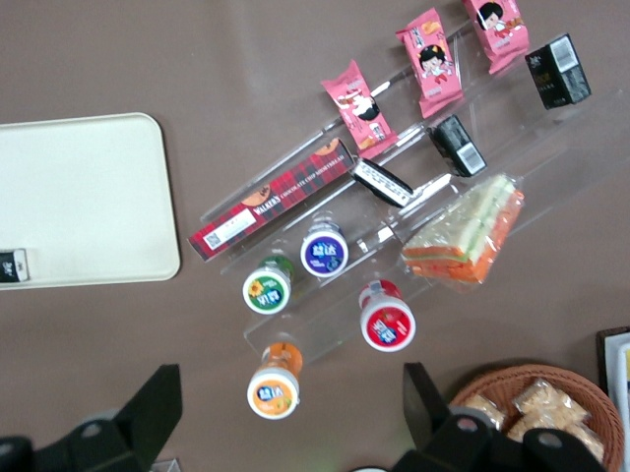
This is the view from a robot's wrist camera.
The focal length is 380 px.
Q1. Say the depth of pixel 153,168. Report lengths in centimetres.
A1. 59.2 cm

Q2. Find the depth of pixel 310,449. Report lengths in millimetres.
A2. 684 mm

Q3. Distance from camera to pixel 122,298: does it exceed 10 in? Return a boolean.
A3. true

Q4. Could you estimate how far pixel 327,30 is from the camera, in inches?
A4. 21.5 in

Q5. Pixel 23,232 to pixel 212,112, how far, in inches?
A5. 14.9 in

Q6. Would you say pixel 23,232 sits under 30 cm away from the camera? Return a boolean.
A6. false

